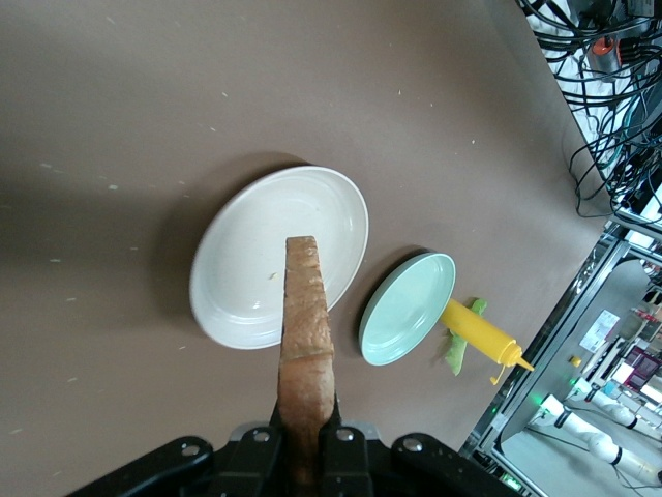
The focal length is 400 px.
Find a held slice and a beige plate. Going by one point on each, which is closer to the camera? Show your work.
Held slice: at (307, 352), depth ≈ 12.9 cm
Beige plate: at (247, 259), depth ≈ 37.2 cm
Depths: 12.9 < 37.2
Closer: held slice
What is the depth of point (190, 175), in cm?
30.6
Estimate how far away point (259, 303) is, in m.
0.41
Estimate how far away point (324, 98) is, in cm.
34.9
